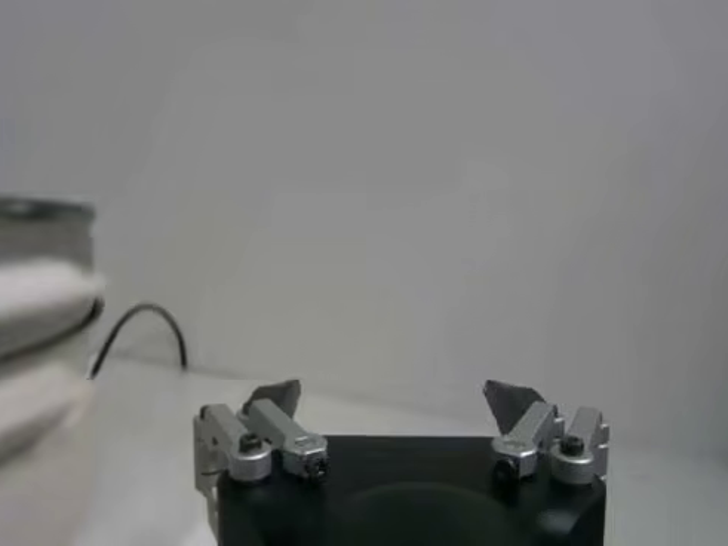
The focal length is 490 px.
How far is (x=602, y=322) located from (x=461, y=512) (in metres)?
0.45

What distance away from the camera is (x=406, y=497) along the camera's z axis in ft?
0.44

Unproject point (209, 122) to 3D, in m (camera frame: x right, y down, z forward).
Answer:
(-0.182, -0.178, 0.576)

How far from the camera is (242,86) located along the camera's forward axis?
1.825 feet

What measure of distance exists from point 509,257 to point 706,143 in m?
0.21

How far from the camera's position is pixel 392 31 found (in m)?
0.50

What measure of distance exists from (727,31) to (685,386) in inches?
13.49

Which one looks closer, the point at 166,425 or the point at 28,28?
the point at 166,425

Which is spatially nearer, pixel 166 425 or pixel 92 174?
pixel 166 425

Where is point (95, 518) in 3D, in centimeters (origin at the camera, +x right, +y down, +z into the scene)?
(-18.9, 17.3, 34.2)

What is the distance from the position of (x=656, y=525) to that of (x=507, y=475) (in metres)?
0.31

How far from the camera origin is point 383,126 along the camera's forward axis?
52.5 centimetres

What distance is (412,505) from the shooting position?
0.426 feet

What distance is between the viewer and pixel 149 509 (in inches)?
13.89

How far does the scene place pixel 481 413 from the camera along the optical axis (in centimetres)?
55.2

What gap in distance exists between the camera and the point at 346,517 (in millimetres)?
125

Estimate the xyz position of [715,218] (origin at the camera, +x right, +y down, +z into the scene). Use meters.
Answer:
(0.342, -0.053, 0.463)

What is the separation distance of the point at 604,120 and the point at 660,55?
72mm

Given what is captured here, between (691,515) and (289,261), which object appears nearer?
(691,515)

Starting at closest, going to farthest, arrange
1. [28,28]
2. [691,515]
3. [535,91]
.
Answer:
[691,515], [535,91], [28,28]

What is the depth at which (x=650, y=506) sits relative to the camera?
388mm

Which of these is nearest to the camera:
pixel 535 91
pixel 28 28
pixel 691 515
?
pixel 691 515

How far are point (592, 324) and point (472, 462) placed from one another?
0.42 meters
